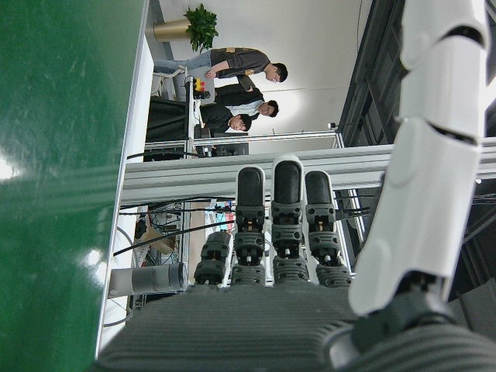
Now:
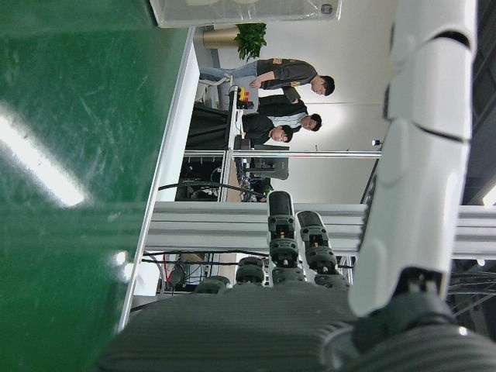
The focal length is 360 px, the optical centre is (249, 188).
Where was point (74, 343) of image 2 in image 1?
[88, 230]
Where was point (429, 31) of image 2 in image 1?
moved
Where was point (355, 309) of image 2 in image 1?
on the gripper
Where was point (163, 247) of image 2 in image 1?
[138, 200]
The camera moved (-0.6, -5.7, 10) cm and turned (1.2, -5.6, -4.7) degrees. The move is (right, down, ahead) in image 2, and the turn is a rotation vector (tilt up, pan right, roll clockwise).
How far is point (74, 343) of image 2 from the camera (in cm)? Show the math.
In image 1: (88, 230)
Lens distortion: small
Corrected for the turn = (88, 230) rotated by (-1.2, 5.6, 4.7) degrees = (125, 224)
Parallax in y = 224 - 343 = -119 px
Pixels from centre = 224 - 188 = 36 px
Depth = (focal length · move down - pixels from centre · move ahead) / parallax = (360 · (-5.7) - 36 · 10) / (-119) = (-2052 - 360) / (-119) = -2412 / (-119) = 20.3 cm
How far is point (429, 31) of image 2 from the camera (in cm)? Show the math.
In image 1: it moved, so can't triangulate
Depth ≈ 7.7 cm
